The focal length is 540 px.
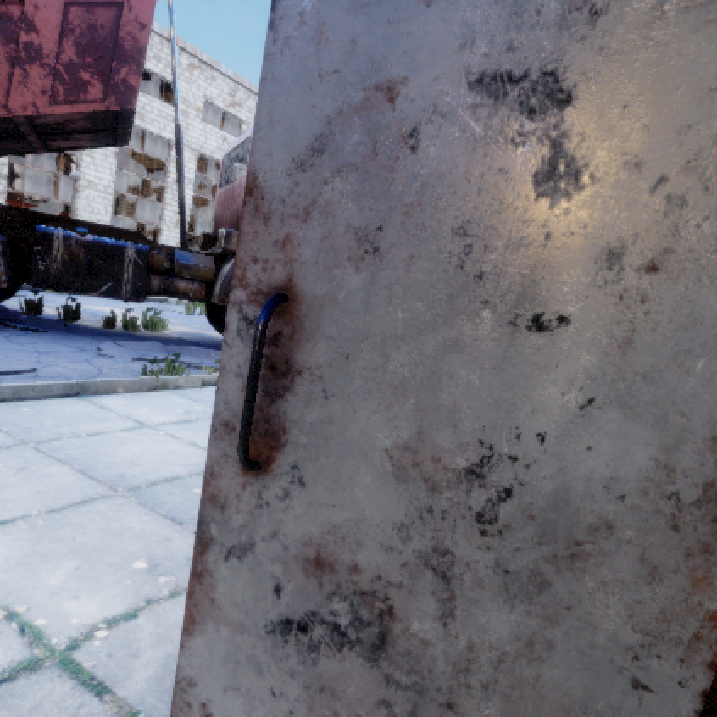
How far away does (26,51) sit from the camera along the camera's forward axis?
6.72 metres

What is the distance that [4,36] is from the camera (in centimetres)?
664

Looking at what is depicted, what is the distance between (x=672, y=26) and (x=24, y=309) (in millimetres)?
11210

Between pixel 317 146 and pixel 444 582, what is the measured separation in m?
1.00

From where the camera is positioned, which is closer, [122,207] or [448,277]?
[448,277]

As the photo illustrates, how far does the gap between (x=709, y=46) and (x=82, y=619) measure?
2529 mm

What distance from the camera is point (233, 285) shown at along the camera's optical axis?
1315mm

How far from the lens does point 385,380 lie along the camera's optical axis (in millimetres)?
1193

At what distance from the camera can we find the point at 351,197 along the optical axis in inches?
47.3

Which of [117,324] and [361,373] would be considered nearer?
[361,373]

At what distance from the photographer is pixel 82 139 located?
29.8ft

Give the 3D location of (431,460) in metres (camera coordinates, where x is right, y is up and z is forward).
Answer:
(0.16, -0.22, 1.17)

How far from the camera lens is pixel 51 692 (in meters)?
1.69

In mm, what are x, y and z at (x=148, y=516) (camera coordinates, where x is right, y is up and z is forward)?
(-1174, -885, 2982)

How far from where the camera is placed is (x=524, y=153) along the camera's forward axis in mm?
1074

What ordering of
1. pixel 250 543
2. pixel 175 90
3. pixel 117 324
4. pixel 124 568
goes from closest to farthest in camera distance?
pixel 250 543 < pixel 124 568 < pixel 175 90 < pixel 117 324

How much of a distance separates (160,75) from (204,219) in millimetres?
14254

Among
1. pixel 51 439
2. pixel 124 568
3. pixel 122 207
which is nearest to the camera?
pixel 124 568

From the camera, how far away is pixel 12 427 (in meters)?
3.94

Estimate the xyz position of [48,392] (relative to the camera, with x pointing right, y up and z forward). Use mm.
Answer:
(-2747, -310, 4786)

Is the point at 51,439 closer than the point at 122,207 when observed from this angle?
Yes

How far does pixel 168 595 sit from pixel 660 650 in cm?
196

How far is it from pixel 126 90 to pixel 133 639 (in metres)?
7.23
